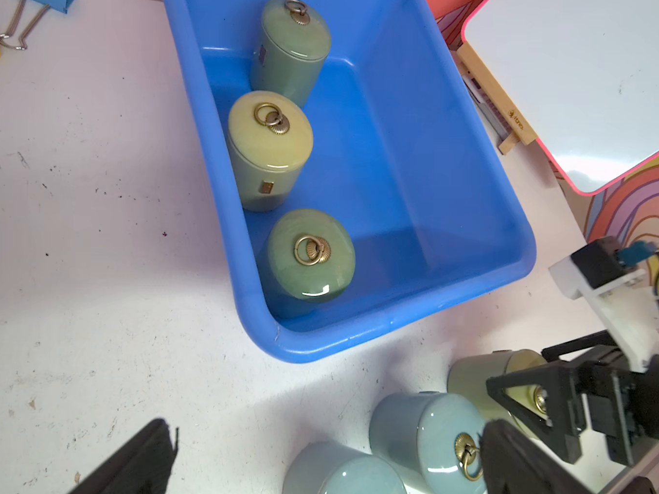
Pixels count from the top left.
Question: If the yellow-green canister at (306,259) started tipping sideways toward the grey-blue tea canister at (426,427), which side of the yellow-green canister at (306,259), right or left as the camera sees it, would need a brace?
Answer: Right.

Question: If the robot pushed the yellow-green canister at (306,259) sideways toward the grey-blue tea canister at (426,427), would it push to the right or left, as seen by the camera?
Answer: Right.

